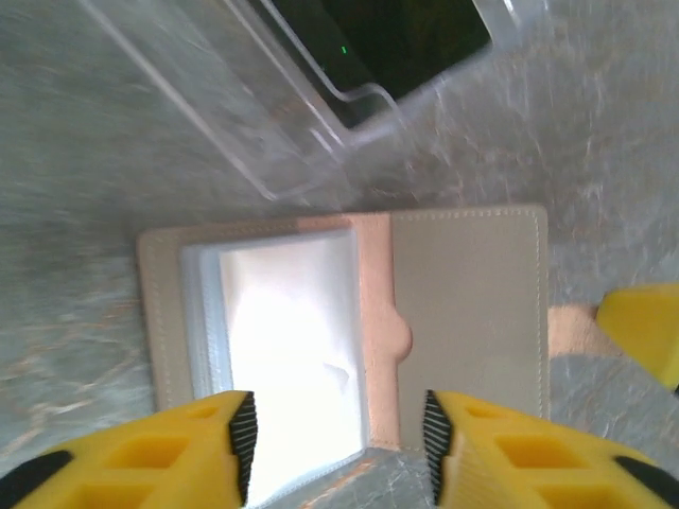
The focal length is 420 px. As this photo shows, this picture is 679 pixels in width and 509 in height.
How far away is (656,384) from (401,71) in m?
0.370

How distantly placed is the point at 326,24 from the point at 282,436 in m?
0.142

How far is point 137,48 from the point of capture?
13.4 cm

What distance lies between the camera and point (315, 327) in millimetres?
163

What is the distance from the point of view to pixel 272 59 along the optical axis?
0.157 metres

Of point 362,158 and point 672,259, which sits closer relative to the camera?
point 362,158

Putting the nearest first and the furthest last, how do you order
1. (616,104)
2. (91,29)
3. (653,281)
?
(91,29) < (616,104) < (653,281)

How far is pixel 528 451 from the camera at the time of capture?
71mm

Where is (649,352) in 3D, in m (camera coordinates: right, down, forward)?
(0.112, 0.035, 0.147)

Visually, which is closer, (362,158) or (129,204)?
(129,204)

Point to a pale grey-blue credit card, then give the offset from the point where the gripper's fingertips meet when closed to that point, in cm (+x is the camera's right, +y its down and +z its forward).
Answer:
(286,350), offset (-1.9, 0.1, 6.3)

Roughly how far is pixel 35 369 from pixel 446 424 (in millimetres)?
120

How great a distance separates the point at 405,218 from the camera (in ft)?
0.592

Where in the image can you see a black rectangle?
(403, 42)

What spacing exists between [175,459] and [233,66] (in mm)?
132

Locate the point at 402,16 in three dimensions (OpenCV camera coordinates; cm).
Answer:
(1.9, -6.8, 11.7)

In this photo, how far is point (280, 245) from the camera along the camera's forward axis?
155 mm

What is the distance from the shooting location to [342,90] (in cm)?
13.1

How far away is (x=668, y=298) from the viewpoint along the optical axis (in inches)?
5.62
